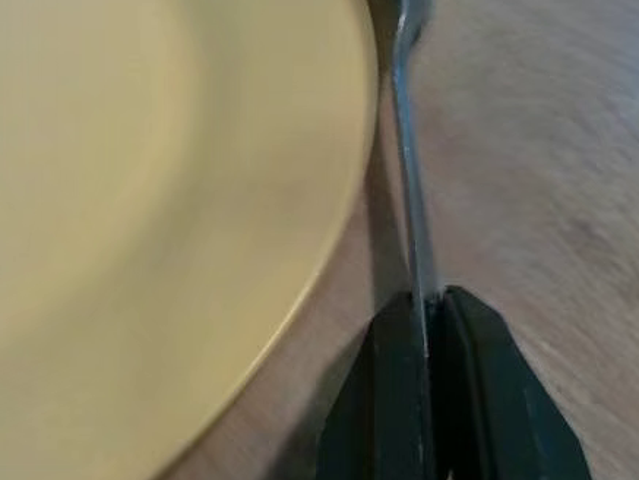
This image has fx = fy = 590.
Q1. does the camera sit more than 2.8 cm from the surface at (490, 470)
A1. Yes

Q2. Measure the surface at (120, 416) to the surface at (173, 426), straight line.
A2. 0.8 cm

Q3. The surface at (636, 473) is how far from the camera?
A3. 8.7 cm

Q4. How far is the surface at (120, 416) from me, looking through this camera?
A4. 9.2 cm

Q5. Estimate the camera's range to the surface at (190, 188).
A5. 10.8 cm

Q6. Distance, the surface at (395, 306) to the surface at (534, 316)?
A6. 2.4 cm

Q7. How far away from the viewer does the surface at (534, 316) sit?
A7. 9.7 cm

Q8. From the camera, how far is the surface at (173, 426)?
A8. 9.1 cm

